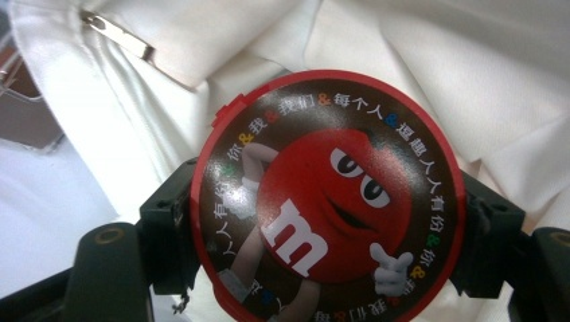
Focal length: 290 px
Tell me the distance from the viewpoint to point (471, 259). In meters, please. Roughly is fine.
about 0.07 m
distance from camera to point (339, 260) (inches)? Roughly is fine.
about 3 in
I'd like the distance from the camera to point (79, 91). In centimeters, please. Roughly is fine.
about 13 cm
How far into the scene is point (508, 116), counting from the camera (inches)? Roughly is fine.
about 6 in
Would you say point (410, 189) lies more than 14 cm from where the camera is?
no
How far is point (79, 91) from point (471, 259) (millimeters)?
about 165 mm
